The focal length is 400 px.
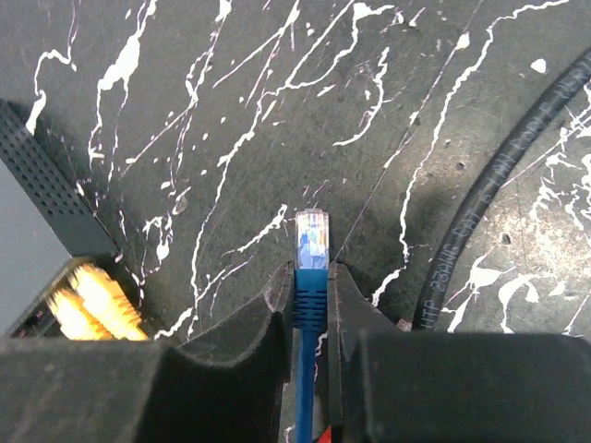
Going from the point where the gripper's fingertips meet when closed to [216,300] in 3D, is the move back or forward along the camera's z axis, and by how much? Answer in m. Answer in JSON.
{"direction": "forward", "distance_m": 0.022}

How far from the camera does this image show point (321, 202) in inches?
6.08

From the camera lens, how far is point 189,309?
17.6 cm

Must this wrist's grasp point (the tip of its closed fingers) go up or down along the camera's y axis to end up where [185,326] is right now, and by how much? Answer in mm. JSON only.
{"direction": "down", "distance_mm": 26}

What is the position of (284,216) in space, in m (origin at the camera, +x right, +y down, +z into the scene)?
(-0.004, -0.002, 0.160)

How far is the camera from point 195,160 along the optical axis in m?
0.173

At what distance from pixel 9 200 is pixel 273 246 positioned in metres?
0.110

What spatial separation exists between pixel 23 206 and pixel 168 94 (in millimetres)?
74

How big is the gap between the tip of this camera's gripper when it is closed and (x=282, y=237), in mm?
20

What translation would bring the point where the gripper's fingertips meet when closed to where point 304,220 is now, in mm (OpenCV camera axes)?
(-3, -20, 4)

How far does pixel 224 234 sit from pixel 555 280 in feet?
0.409

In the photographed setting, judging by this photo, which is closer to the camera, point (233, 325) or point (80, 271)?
point (233, 325)

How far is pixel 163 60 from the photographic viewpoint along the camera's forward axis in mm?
178

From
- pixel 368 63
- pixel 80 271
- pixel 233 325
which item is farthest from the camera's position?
pixel 80 271

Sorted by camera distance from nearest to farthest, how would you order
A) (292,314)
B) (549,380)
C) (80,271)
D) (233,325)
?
(549,380) < (233,325) < (292,314) < (80,271)

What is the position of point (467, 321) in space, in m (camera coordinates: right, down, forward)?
(0.061, 0.036, 0.136)

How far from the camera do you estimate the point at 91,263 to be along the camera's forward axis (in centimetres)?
17.9

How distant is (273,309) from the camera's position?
0.097 metres

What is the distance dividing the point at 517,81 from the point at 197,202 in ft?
0.429

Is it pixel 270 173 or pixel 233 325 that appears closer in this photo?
pixel 233 325

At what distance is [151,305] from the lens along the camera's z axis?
182 mm

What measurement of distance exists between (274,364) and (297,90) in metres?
0.110

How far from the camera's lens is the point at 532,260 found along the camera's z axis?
0.129 meters

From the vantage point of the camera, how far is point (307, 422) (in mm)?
136

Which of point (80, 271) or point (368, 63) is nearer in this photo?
point (368, 63)

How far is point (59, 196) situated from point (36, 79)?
0.204ft

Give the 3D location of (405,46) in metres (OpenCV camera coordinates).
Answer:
(0.040, -0.064, 0.142)
